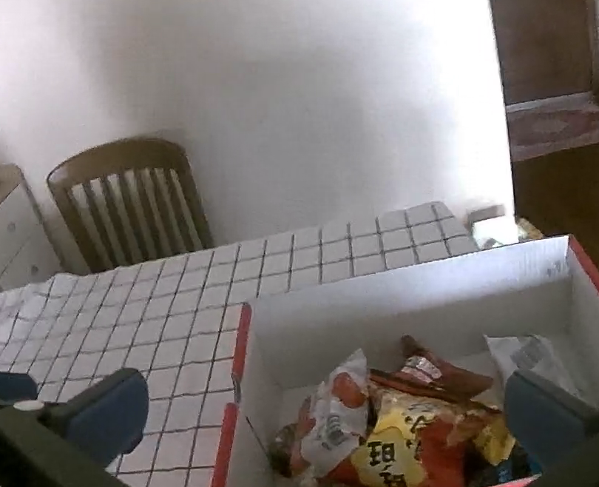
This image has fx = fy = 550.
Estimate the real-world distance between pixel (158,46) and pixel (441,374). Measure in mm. My estimate is 1098 mm.
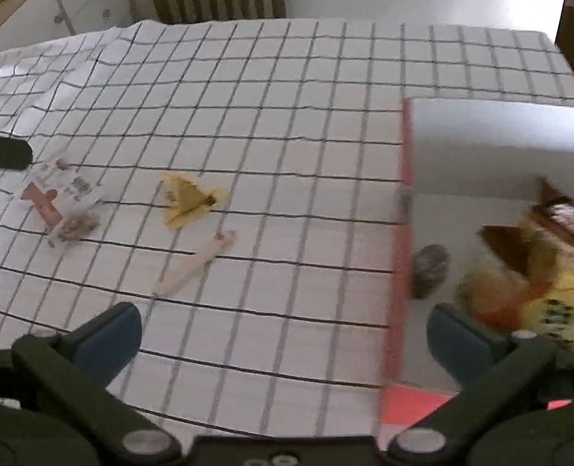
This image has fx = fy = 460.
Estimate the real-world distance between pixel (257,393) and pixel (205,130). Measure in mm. My estimate is 285 mm.
